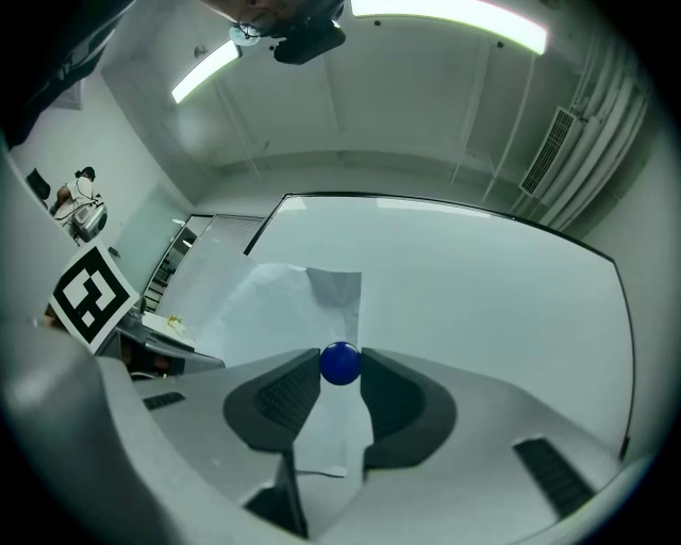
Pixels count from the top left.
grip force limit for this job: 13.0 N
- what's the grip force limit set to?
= 13.0 N
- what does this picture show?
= a wide-angle view of a gripper pinching a small blue round thing in front of a whiteboard in a room with bright ceiling lights.
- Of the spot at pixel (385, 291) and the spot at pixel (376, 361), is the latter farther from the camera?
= No
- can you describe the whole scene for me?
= a gripper is holding a small round blue object in front of a big whiteboard with a sheet of paper on it. there's a black and white square marker on the left, with some equipment behind it. bright lights run along the ceiling and there are pipes and a vent up on the right.
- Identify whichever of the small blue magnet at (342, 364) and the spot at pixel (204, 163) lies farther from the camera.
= spot at pixel (204, 163)
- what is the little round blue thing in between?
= the two dark gripper fingers
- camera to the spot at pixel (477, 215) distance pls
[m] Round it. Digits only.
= 0.28
